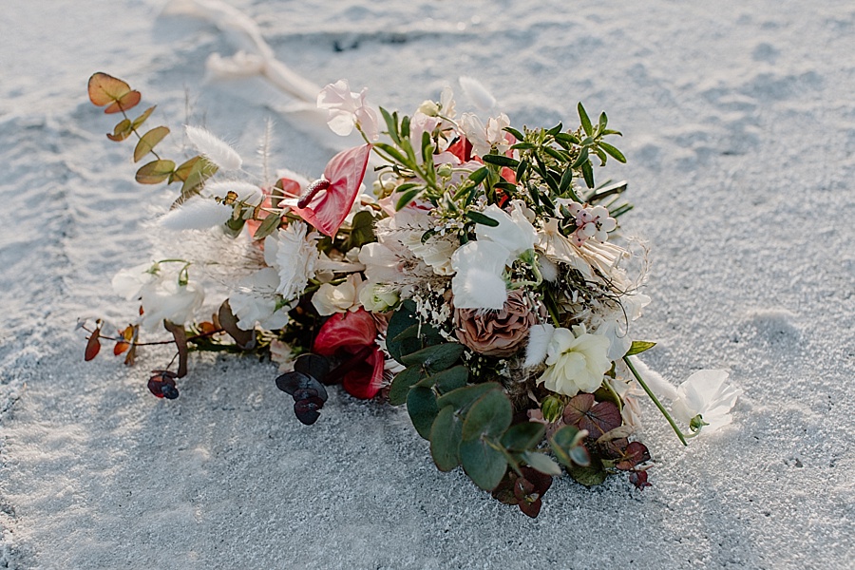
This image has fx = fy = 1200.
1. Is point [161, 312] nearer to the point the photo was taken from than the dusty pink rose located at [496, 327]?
No.
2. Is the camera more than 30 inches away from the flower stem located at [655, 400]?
Yes.
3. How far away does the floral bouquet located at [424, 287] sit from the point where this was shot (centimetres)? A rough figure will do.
It's roughly 91 centimetres from the lens.
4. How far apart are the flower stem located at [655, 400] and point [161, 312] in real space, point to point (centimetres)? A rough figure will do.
That's roughly 42 centimetres.
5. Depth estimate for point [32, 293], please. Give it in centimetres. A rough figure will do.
Depth: 118 centimetres.
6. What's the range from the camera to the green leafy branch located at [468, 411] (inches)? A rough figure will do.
That's 32 inches.
